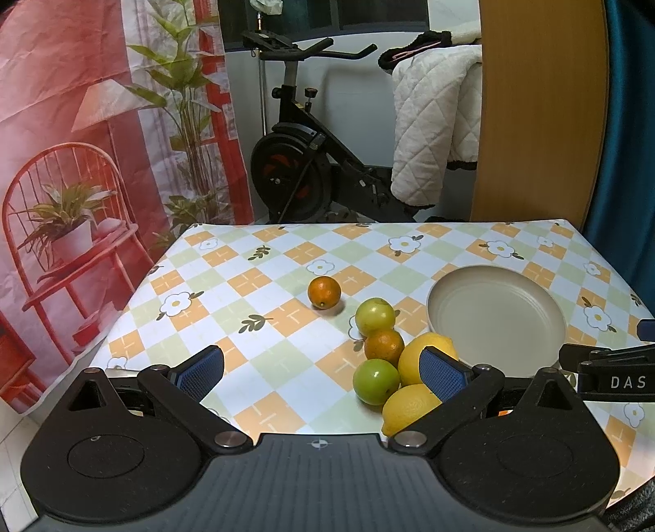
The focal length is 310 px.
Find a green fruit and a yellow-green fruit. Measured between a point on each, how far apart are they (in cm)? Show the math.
Green fruit: at (376, 379), depth ≈ 27.0 cm
Yellow-green fruit: at (412, 401), depth ≈ 23.5 cm
Offset in the image plane ≈ 2.8 cm
Depth offset = 27.0 − 23.5 = 3.5 cm
Distance = √(offset in the image plane² + depth offset²) = √(2.8² + 3.5²) = 4.5 cm
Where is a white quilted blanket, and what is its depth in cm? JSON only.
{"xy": [437, 93], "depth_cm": 67.8}
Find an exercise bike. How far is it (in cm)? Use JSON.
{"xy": [297, 181], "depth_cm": 132.7}
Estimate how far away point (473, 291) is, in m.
0.392
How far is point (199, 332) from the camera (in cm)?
39.0
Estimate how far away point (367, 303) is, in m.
0.349
